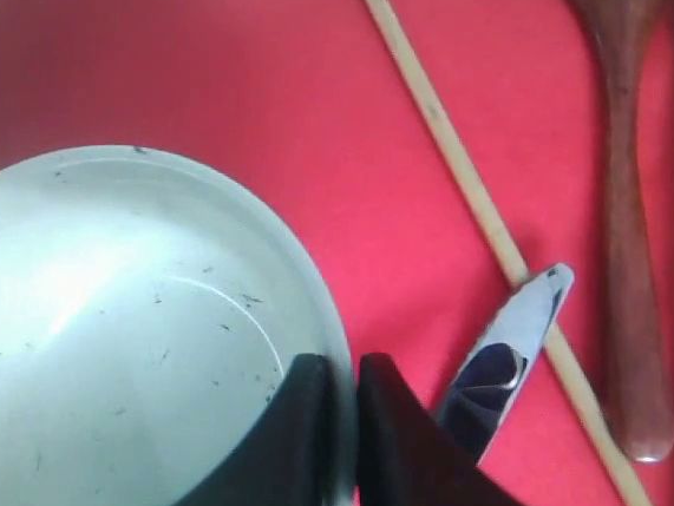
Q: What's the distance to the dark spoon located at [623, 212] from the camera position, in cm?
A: 16.6 centimetres
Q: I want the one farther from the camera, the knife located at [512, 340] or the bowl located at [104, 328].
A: the knife
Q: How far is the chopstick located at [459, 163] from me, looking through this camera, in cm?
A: 17.7 centimetres
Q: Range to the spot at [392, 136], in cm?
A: 18.4 centimetres
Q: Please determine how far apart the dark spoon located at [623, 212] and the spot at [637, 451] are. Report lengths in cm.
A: 6.4 centimetres
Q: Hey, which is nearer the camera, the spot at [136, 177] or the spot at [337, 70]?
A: the spot at [136, 177]
